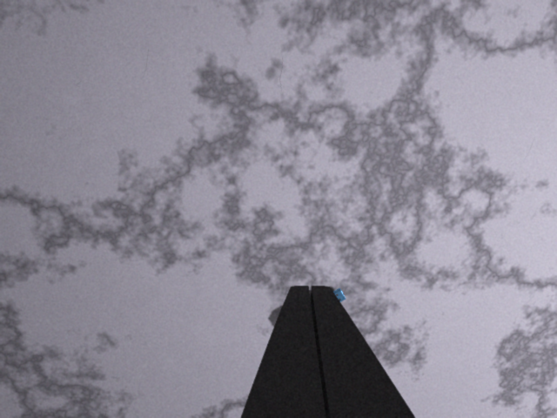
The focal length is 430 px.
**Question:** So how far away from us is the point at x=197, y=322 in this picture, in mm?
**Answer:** 247

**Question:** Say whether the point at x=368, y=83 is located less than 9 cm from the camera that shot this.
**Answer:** no

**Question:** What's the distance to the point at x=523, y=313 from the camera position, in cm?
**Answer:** 27.2

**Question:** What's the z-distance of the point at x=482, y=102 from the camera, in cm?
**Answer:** 22.3

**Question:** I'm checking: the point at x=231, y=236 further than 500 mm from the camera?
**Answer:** no

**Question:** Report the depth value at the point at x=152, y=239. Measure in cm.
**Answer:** 22.7

